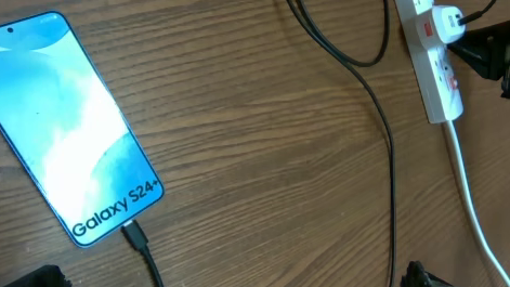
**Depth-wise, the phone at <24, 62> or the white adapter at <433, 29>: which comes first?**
phone

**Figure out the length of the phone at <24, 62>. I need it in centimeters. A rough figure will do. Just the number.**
16

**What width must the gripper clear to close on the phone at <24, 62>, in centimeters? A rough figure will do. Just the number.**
8

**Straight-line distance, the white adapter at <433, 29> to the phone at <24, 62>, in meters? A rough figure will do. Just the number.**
0.46

